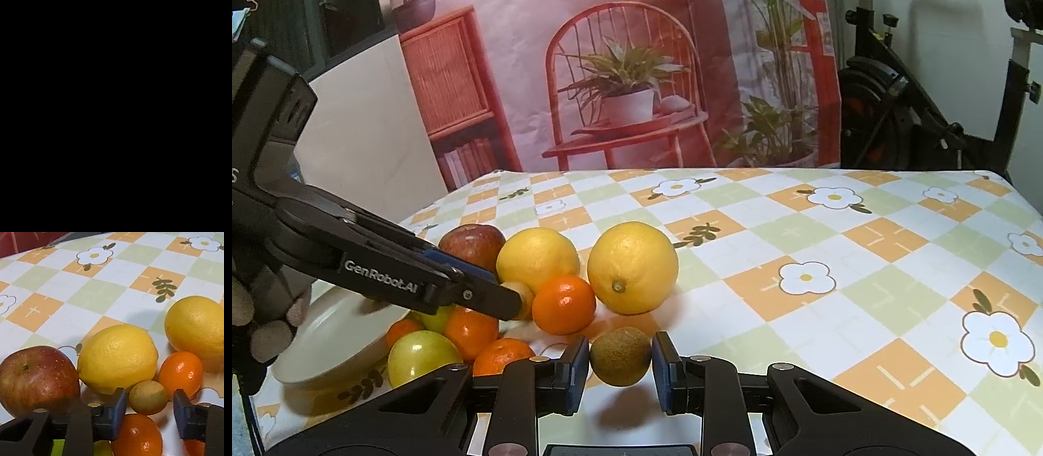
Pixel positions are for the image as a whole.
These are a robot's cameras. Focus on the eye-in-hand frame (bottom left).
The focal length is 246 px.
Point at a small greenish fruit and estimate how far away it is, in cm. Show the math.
Position in the image: (149, 397)
Edge pixels: (134, 411), (161, 385)
Size in the image = √((161 − 134)² + (411 − 385)²) = 37 px
Real size ≈ 2.7 cm
Depth = focal length × real size / size in the image = 246 × 2.7 / 37 = 18.0 cm
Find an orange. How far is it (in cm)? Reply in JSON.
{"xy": [181, 372], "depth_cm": 18.6}
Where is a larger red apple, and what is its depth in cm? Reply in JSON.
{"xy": [37, 380], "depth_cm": 15.2}
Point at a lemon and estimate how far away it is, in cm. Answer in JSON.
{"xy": [117, 359], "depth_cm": 17.6}
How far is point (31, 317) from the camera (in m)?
0.269
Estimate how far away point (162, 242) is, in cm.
38.5
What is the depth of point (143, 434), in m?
0.153
